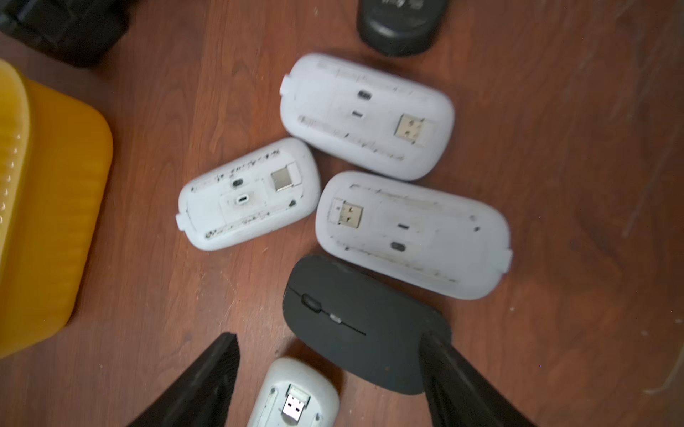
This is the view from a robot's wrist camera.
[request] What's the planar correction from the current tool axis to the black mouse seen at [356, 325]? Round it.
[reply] right: 1in, down: 2in
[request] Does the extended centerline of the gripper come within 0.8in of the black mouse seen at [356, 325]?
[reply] nope
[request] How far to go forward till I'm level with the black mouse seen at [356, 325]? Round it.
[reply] 2in
